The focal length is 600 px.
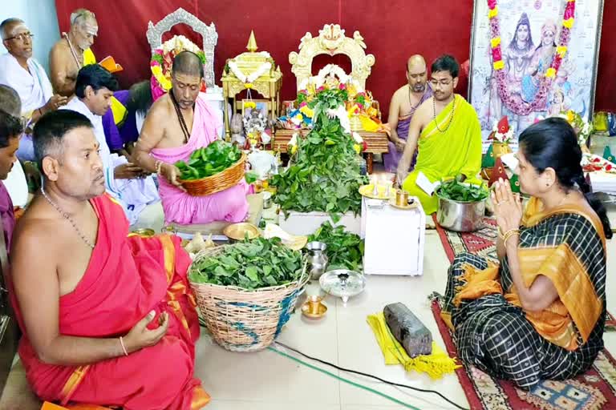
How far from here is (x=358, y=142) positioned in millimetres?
5223

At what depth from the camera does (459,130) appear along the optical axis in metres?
5.44

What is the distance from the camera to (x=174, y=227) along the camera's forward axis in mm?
4613

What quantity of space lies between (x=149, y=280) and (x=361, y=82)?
5.19 metres

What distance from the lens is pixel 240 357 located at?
3.27 metres

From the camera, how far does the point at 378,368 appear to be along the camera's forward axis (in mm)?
3195

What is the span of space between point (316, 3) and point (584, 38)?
336 centimetres

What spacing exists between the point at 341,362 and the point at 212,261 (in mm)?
892

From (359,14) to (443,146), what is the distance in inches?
116

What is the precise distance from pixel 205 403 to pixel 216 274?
64cm

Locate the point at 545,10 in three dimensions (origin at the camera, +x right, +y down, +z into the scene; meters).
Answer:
(2.92, -2.40, 7.34)

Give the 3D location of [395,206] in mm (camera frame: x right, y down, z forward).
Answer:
(618, 8, 4195)

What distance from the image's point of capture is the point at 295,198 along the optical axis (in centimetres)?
461

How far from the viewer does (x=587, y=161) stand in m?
6.04

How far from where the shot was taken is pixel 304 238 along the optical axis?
429cm

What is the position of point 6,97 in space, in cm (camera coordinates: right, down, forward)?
(-170, -61, 336)

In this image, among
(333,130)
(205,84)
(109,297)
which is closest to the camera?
(109,297)

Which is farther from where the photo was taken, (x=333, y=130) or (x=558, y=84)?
(x=558, y=84)

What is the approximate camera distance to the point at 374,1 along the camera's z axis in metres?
7.60

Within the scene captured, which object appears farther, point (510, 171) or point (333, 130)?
point (510, 171)

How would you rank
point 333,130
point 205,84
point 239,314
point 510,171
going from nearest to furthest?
1. point 239,314
2. point 333,130
3. point 510,171
4. point 205,84

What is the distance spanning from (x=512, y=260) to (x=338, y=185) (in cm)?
192

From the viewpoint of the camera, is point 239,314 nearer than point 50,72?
Yes
